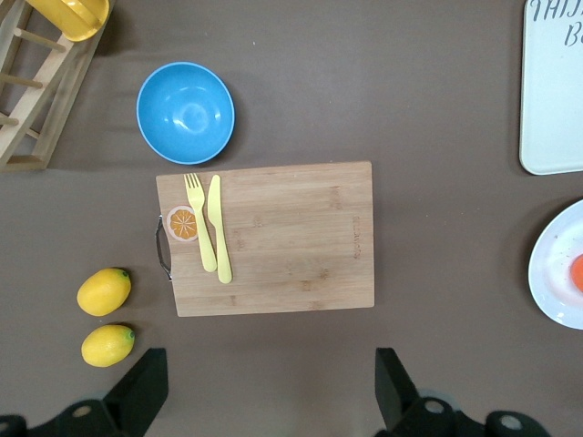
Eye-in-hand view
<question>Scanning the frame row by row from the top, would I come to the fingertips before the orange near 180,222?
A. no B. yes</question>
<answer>A</answer>
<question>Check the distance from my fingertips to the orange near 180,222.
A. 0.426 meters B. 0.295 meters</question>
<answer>A</answer>
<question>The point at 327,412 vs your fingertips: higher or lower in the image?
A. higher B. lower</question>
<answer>B</answer>
